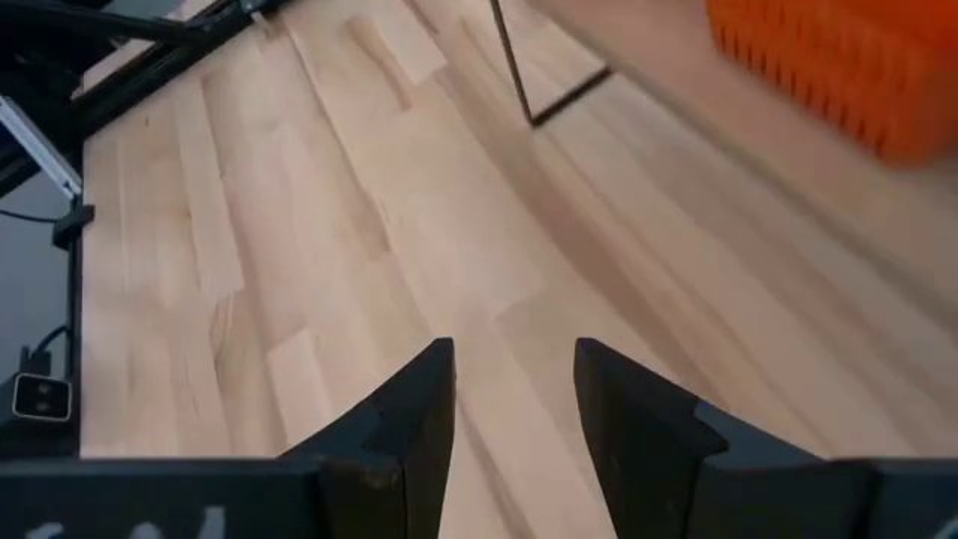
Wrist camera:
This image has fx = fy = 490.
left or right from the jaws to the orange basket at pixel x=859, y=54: right
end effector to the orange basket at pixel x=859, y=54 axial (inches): 3
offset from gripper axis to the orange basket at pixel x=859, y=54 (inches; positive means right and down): 4, -3
